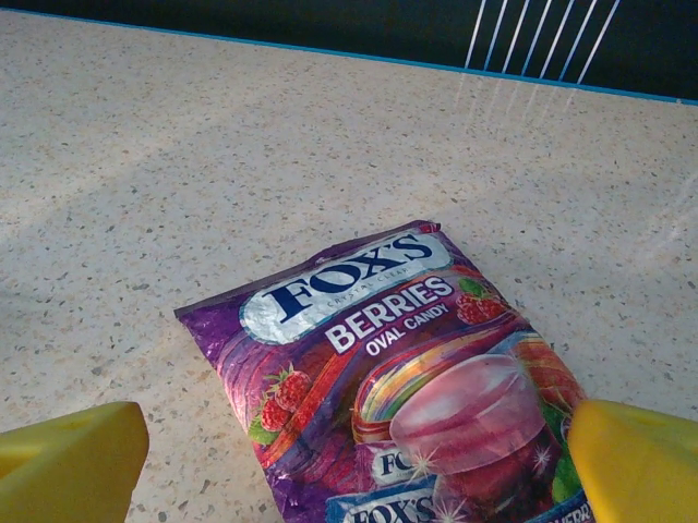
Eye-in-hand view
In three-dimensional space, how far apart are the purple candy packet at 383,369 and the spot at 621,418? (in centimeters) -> Around 7.6 centimeters.
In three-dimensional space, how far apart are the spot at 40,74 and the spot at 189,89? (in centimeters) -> Around 11.3 centimeters.
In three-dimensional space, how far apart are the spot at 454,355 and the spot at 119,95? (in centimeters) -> Around 30.8 centimeters.
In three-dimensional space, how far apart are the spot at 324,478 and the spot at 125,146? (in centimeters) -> Around 24.4 centimeters.
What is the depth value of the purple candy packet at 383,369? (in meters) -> Around 0.144 meters.
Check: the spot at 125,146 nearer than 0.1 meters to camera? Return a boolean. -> False
